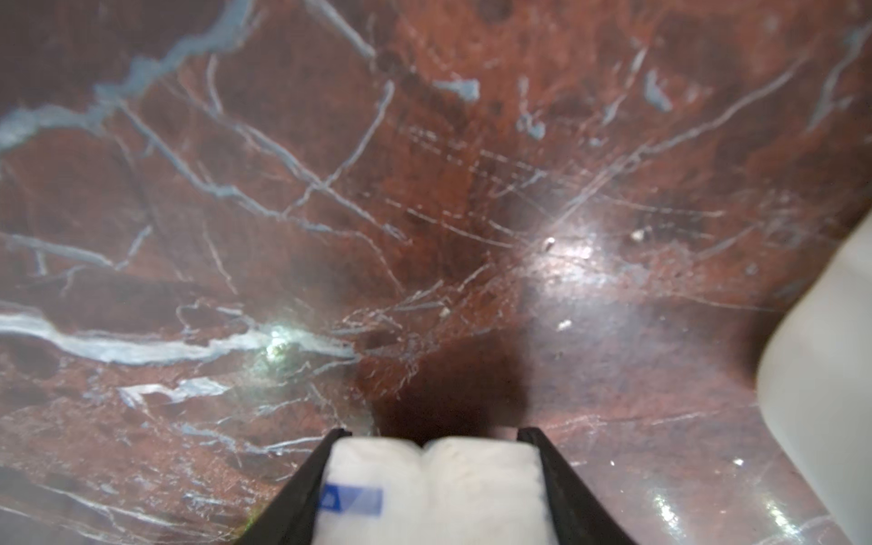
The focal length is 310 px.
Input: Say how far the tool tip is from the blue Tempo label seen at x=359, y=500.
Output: 1.2 inches
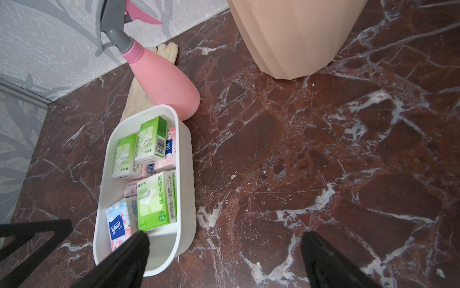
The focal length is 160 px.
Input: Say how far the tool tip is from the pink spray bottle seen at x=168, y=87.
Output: 10.1 inches
